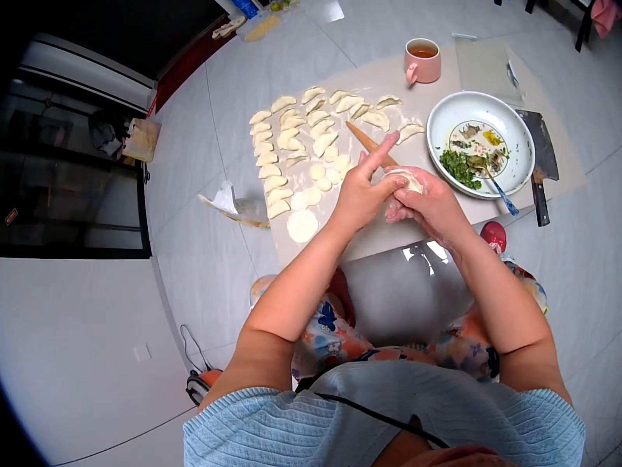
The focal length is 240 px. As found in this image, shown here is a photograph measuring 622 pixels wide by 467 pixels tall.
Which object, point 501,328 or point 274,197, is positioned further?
point 274,197

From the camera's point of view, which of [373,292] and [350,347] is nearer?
[350,347]

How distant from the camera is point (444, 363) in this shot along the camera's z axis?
388 mm

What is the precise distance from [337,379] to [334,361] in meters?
0.180

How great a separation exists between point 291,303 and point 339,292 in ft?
1.638

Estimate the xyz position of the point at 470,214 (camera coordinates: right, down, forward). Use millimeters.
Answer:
(309, -40, 395)

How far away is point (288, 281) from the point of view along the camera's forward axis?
0.337m

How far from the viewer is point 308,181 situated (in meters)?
0.558

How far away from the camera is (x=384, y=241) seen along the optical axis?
1.574 ft

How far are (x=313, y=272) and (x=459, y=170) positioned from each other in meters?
0.353

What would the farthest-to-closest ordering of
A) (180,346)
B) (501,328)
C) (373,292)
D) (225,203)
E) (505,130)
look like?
1. (180,346)
2. (373,292)
3. (225,203)
4. (505,130)
5. (501,328)

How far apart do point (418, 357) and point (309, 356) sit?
0.223 meters

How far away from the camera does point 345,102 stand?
522mm

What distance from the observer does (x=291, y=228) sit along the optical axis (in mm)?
565

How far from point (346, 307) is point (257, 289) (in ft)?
1.460

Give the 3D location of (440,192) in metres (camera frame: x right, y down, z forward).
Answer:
(0.166, -0.055, 0.274)

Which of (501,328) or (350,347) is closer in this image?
(501,328)

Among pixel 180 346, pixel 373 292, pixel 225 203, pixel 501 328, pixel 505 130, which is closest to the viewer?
pixel 501 328

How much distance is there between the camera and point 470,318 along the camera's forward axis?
0.369m

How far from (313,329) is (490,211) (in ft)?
1.419

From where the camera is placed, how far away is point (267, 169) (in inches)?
23.55

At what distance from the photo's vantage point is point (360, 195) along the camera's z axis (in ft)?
0.982

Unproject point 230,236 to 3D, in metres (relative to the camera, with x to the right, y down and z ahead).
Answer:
(-0.379, 0.013, 1.084)
